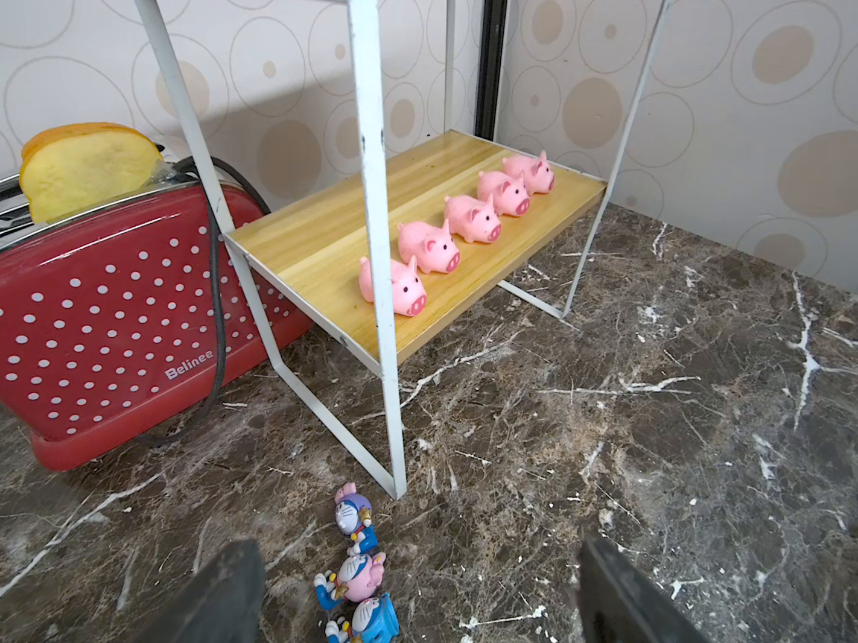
axial distance tip to the red polka-dot toaster seen at column 69, row 316: 22 cm.
lateral move to align with the blue figurine seen at column 371, row 633: Left: 3 cm.
the red polka-dot toaster seen at column 69, row 316 left or right of hand: Left.
wrist image vertical delta from the gripper axis to the blue figurine seen at column 371, row 633: Down: 20 cm.
the blue figurine seen at column 371, row 633 along-axis offset from the gripper tips: 9 cm.
